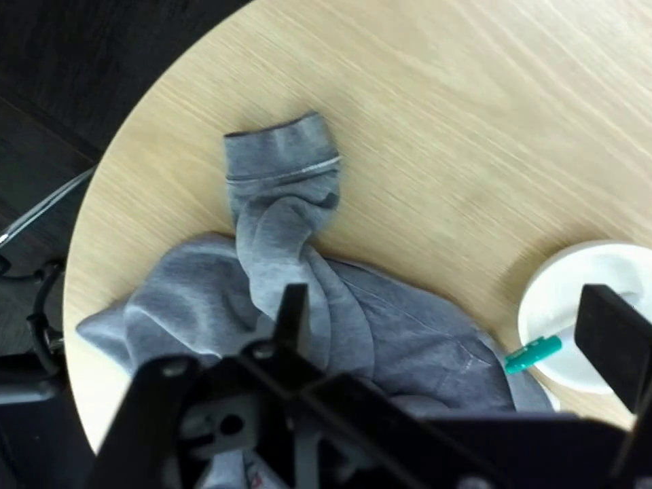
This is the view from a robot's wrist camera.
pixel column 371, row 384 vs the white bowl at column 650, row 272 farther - Pixel column 371, row 384.
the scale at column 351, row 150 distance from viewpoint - Not in this picture.
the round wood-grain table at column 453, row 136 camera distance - 41.2 cm.
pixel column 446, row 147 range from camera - 41.6 cm.
